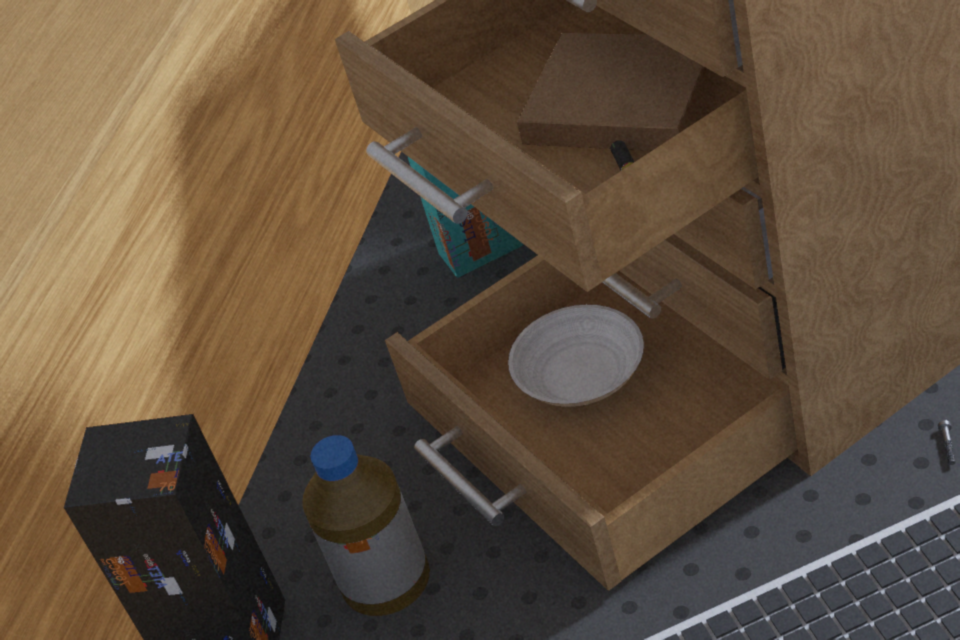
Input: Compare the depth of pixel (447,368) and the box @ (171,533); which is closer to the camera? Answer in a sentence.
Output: Depth-wise, of pixel (447,368) and the box @ (171,533), the nearer is the box @ (171,533).
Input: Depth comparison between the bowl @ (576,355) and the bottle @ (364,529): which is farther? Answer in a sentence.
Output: In terms of distance to the camera, between the bowl @ (576,355) and the bottle @ (364,529) the larger belongs to the bowl.
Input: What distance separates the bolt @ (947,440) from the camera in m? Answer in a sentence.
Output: The bolt @ (947,440) lies at roughly 1.23 m from the camera.
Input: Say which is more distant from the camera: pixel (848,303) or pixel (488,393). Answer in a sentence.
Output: Given pixel (848,303) and pixel (488,393), the farther one from the lens is pixel (488,393).
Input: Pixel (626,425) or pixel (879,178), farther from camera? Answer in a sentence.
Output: Of pixel (626,425) and pixel (879,178), the more remote from the camera is pixel (626,425).
